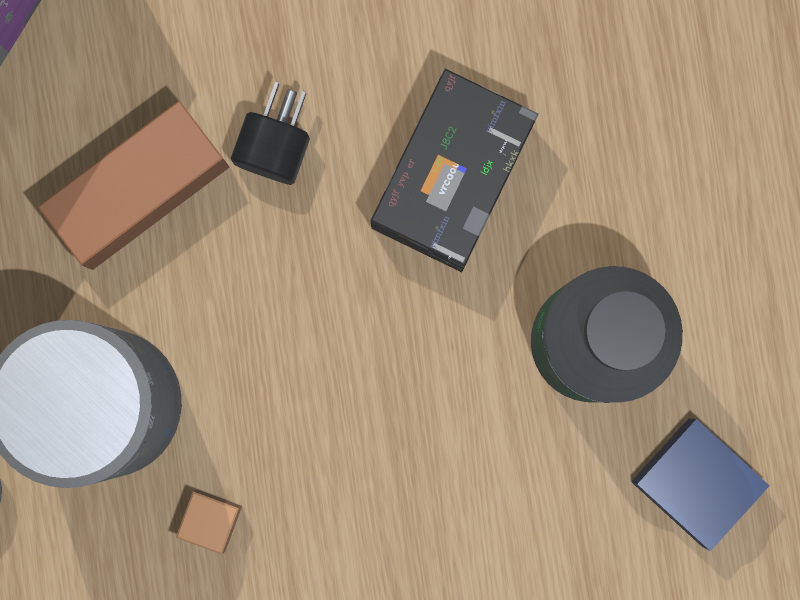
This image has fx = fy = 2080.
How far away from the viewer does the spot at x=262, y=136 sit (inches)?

35.8 inches

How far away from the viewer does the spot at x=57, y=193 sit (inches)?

35.6 inches

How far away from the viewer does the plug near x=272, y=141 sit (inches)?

35.8 inches

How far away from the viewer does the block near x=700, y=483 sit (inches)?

35.8 inches

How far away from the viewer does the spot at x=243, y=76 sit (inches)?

37.2 inches

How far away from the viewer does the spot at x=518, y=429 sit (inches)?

36.9 inches

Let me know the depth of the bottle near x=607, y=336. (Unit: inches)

31.3 inches

